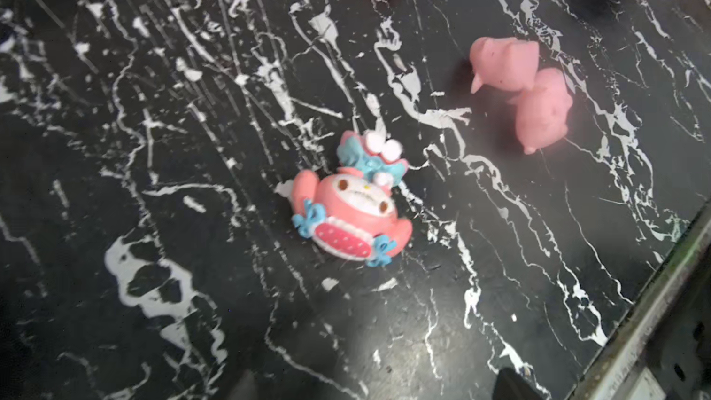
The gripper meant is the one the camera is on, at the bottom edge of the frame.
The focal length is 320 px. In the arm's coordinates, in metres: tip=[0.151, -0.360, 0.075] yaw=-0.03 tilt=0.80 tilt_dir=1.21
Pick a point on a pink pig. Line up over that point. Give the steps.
Pink pig: at (504, 59)
Where the gripper would land: (335, 354)
Error right in the picture ≈ 0.089 m
Error up in the picture ≈ 0.154 m
Picture right, in the arm's axes = (cos(yaw), sin(yaw)) = (cos(-0.03), sin(-0.03)) = (1.000, -0.030)
Picture up, in the arm's axes = (-sin(yaw), cos(yaw)) = (0.030, 1.000)
Move = error right * picture right + error up * picture up = 0.089 * (1.000, -0.030) + 0.154 * (0.030, 1.000) = (0.094, 0.151) m
New position = tip + move = (0.151, -0.360) + (0.094, 0.151) = (0.245, -0.209) m
Distance to move = sqrt(0.094^2 + 0.151^2) = 0.178 m
Lined up before the move (within 0.02 m)? 0.178 >= 0.02, so no
